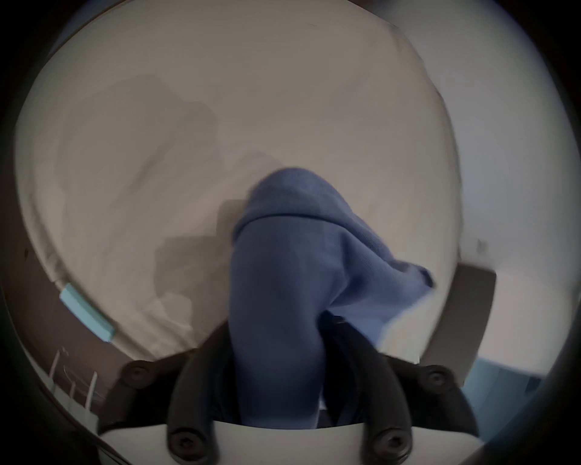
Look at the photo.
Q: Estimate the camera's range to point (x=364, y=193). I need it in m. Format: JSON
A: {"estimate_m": 0.189}
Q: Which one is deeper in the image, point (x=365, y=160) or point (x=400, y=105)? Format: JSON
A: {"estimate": "point (x=400, y=105)"}
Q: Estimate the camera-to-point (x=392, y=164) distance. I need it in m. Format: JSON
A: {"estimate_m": 0.221}
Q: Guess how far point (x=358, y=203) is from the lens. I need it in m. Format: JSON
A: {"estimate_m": 0.186}
